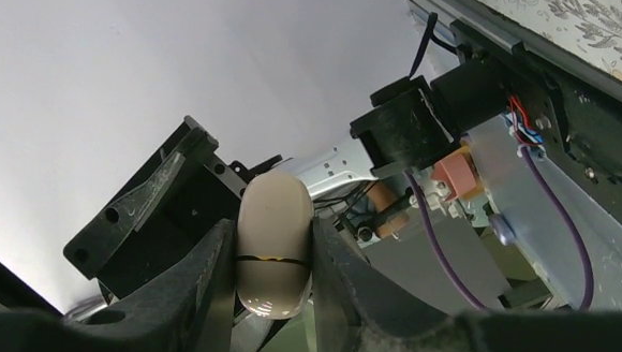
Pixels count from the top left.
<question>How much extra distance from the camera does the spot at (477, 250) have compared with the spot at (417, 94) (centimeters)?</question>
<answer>212.9 cm</answer>
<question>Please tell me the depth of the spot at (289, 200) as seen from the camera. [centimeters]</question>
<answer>13.7 cm</answer>
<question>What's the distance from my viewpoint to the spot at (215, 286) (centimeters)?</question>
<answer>8.6 cm</answer>
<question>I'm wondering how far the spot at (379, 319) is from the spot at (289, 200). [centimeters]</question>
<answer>7.2 cm</answer>
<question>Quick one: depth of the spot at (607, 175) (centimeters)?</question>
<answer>36.5 cm</answer>
